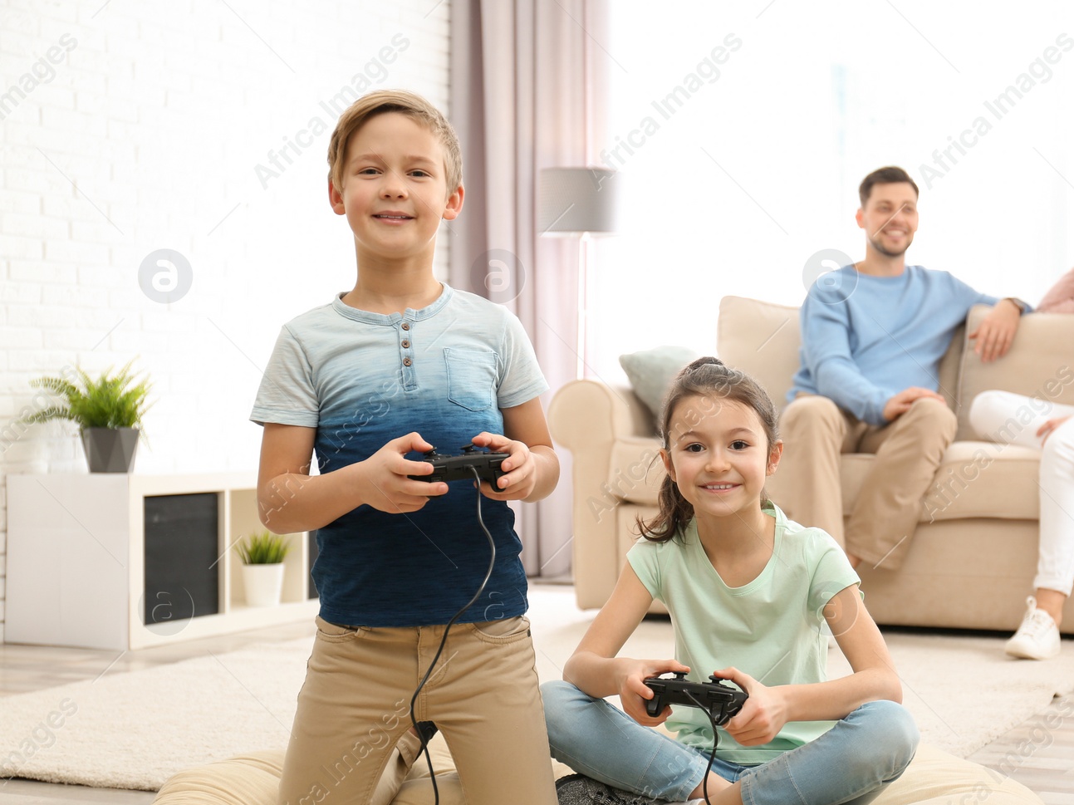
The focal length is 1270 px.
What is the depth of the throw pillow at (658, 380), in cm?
350.8
